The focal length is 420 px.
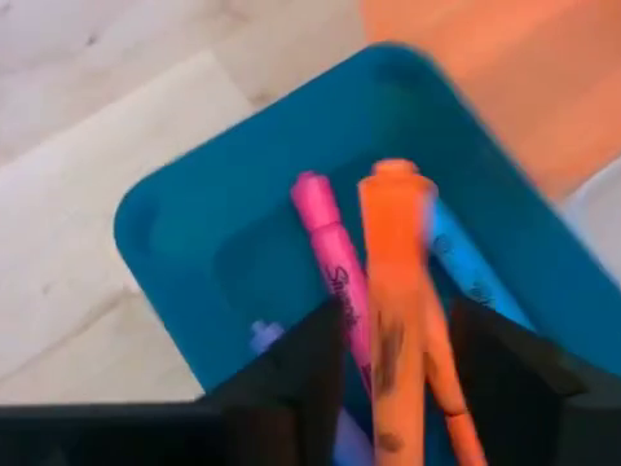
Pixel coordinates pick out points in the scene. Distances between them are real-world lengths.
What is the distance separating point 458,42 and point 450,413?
0.198 m

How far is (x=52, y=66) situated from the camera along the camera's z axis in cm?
24.0

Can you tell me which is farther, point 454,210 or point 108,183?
point 108,183

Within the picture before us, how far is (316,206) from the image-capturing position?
0.185 m

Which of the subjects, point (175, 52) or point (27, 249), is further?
point (175, 52)

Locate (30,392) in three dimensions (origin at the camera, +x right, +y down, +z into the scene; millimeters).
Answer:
(-124, 71, 199)

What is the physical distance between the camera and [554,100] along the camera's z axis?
0.222 meters

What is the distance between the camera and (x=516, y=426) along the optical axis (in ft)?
0.219

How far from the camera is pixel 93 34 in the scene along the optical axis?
24.4 centimetres

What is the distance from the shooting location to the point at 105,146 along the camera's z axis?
22.7 cm

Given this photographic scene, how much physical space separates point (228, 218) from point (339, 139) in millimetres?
60

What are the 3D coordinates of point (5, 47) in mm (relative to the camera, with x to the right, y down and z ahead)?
(-164, -100, 244)

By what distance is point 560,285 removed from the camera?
153mm

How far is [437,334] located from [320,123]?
0.098 m

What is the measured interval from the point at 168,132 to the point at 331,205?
0.100 m

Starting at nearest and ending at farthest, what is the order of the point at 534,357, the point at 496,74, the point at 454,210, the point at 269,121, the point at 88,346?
the point at 534,357 → the point at 269,121 → the point at 454,210 → the point at 88,346 → the point at 496,74

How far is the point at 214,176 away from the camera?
162mm
